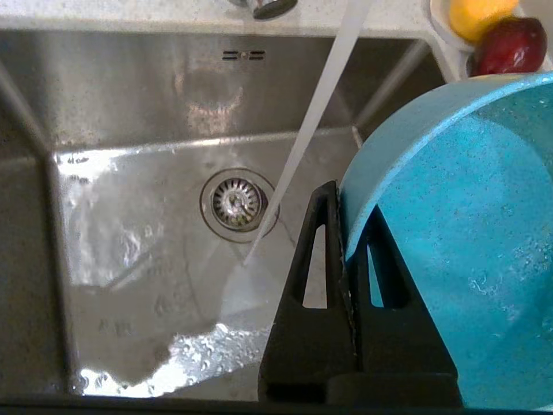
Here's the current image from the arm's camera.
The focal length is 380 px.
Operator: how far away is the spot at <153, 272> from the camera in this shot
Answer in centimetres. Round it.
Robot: roughly 50 centimetres
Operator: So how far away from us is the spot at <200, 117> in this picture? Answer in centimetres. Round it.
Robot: roughly 51 centimetres
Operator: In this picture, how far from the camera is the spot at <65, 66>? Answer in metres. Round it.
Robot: roughly 0.37 metres
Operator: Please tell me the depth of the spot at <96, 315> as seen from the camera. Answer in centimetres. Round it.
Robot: roughly 47 centimetres
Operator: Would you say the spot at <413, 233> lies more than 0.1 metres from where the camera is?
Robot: yes
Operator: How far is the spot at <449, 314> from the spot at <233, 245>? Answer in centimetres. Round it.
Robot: roughly 39 centimetres
